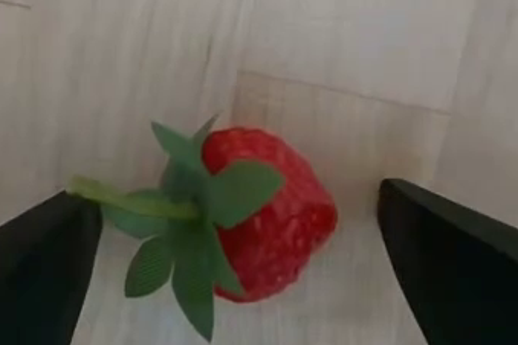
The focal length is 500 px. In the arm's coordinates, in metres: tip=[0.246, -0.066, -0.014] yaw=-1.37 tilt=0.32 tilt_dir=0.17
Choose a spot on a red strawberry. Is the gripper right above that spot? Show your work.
Red strawberry: at (271, 243)
Going straight down, the gripper lands at: (237, 199)
Offset right in the picture ~ 0.003 m
Offset up in the picture ~ -0.003 m
Picture right, in the arm's axes = (cos(yaw), sin(yaw)) = (cos(-1.37), sin(-1.37)) = (0.199, -0.980)
Picture up, in the arm's axes = (-sin(yaw), cos(yaw)) = (0.980, 0.199)
Move = offset right * picture right + offset up * picture up = 0.003 * (0.199, -0.980) + (-0.003) * (0.980, 0.199) = (-0.002, -0.004) m
Target = tip + move = (0.246, -0.066) + (-0.002, -0.004) = (0.244, -0.070) m
Length of the move = sqrt((-0.002)**2 + (-0.004)**2) = 0.004 m
Lined up (within 0.02 m)? 0.004 < 0.02, so yes
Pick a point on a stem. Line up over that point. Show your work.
Stem: at (155, 206)
Going straight down, the gripper lands at: (237, 199)
Offset right in the picture ~ -0.018 m
Offset up in the picture ~ 0.003 m
Picture right, in the arm's axes = (cos(yaw), sin(yaw)) = (cos(-1.37), sin(-1.37)) = (0.199, -0.980)
Picture up, in the arm's axes = (-sin(yaw), cos(yaw)) = (0.980, 0.199)
Move = offset right * picture right + offset up * picture up = -0.018 * (0.199, -0.980) + 0.003 * (0.980, 0.199) = (-0.001, 0.018) m
Target = tip + move = (0.246, -0.066) + (-0.001, 0.018) = (0.245, -0.048) m
Length of the move = sqrt((-0.001)**2 + 0.018**2) = 0.018 m
Lined up before the move (within 0.02 m)? 0.018 < 0.02, so yes
